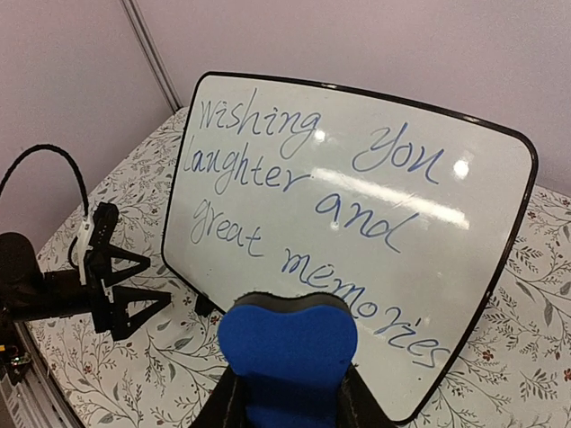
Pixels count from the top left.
Which of pixel (122, 242) or pixel (175, 369) is the shorter distance from the camera?
Answer:
pixel (175, 369)
Does pixel (338, 379) sit beyond the 12 cm mark from the camera?
Answer:
no
camera to pixel (442, 387) distance pls
Answer:
28.2 cm
